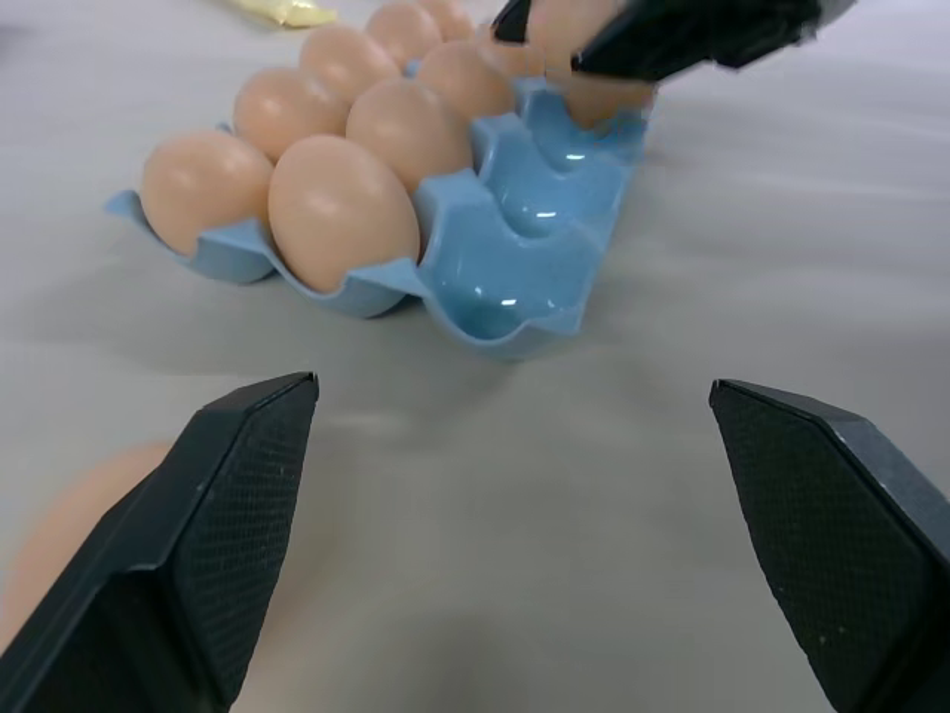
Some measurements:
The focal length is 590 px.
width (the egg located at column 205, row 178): 3.9 centimeters
